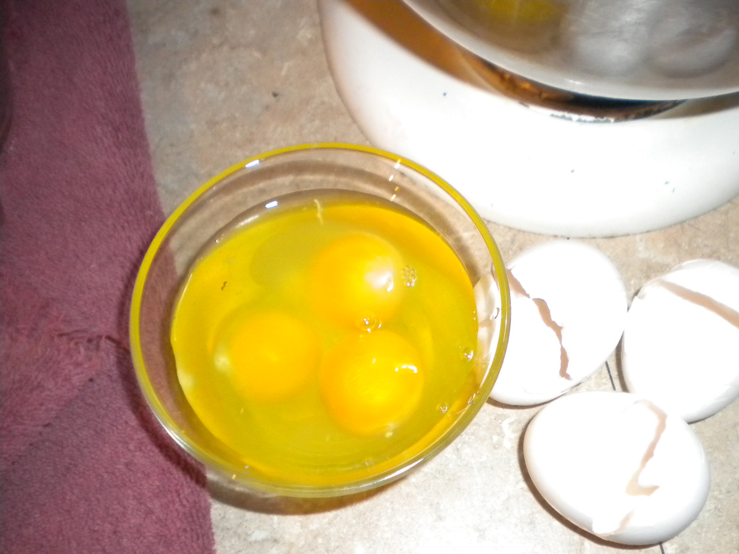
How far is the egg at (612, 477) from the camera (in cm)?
26.5
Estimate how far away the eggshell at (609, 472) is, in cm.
26.5
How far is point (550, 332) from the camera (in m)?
0.258
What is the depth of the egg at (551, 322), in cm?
28.0
